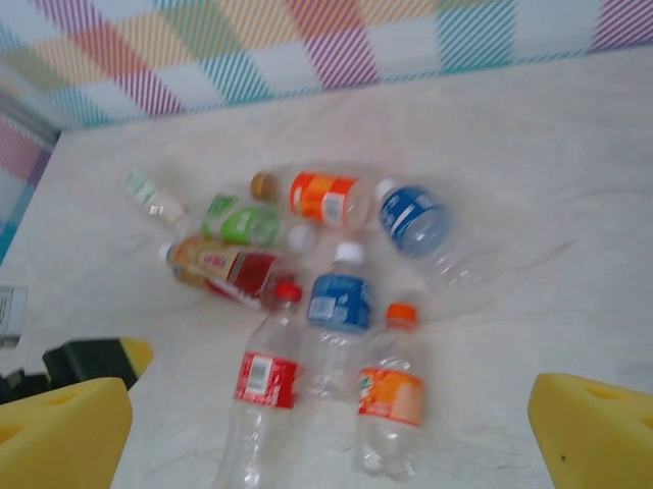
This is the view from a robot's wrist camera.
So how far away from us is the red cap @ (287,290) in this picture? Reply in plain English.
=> The red cap @ (287,290) is at a depth of 17.0 in.
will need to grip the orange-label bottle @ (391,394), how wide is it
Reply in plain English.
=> Measured across, the orange-label bottle @ (391,394) comes to 1.6 in.
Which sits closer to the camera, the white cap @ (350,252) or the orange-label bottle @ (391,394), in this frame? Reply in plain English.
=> Comparing the white cap @ (350,252) and the orange-label bottle @ (391,394), the smaller distance from the camera belongs to the orange-label bottle.
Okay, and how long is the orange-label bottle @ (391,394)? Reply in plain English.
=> The longest side of the orange-label bottle @ (391,394) is approximately 2.2 in.
